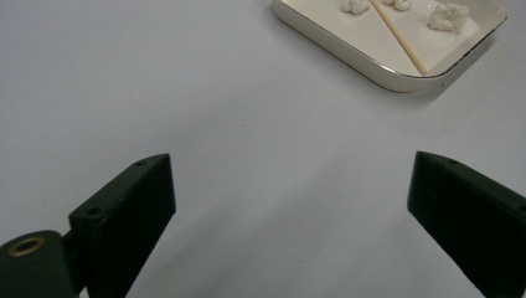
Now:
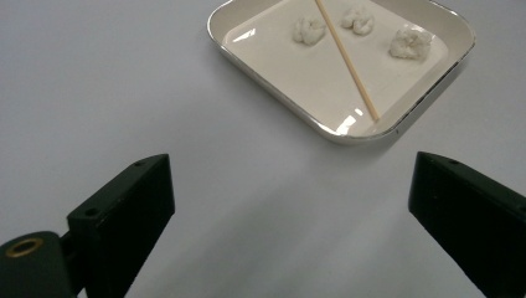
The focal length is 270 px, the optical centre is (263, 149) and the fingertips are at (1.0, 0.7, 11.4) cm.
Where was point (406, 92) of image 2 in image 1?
[446, 55]
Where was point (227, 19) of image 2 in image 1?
out of view
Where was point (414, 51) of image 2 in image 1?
[452, 23]
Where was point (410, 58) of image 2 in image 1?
[446, 31]
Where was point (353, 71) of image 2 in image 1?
[398, 35]
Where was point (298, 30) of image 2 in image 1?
[347, 0]
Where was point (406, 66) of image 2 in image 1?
[443, 36]
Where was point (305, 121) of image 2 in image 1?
[361, 69]
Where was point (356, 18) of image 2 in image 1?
out of view
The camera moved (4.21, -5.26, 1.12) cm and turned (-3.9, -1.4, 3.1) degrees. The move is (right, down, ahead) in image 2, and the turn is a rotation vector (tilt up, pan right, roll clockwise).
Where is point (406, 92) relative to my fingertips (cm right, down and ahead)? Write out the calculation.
In image 1: (446, 55)
Lens distortion: small
Without the rotation = (446, 55) rotated by (3.9, 1.4, -3.1) degrees = (455, 21)
Parallax in y = 21 - 92 = -71 px
Pixels from centre = 21 - 149 = -128 px
Depth = (focal length · move down - pixels from centre · move ahead) / parallax = (270 · (-5.26) - (-128) · 1.12) / (-71) = (-1420.2 - (-143.36)) / (-71) = -1276.84 / (-71) = 18.0 cm
Right of the camera = (x - centre x) · depth / focal length = (406 - 263) · 18.0 / 270 = 9.5 cm
Down from the camera = (y - centre y) · depth / focal length = (92 - 149) · 18.0 / 270 = -3.8 cm
Offset = (right, down, depth) - fingertips = (9.5, -3.8, 18.0) - (1.0, 0.7, 11.4) = (8.5, -4.5, 6.6) cm
Would the fingertips close on that exact spot? no
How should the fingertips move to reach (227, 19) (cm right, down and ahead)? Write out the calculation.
In image 1: out of view, so can't triangulate
Depth by eye ≈ 20.4 cm
Right of the camera = (x - centre x) · depth / focal length = (227 - 263) · 20.4 / 270 = -2.7 cm
Down from the camera = (y - centre y) · depth / focal length = (19 - 149) · 20.4 / 270 = -9.8 cm
Offset = (right, down, depth) - fingertips = (-2.7, -9.8, 20.4) - (1.0, 0.7, 11.4) = (-3.7, -10.5, 9.0) cm
Would the fingertips close on that exact spot? no
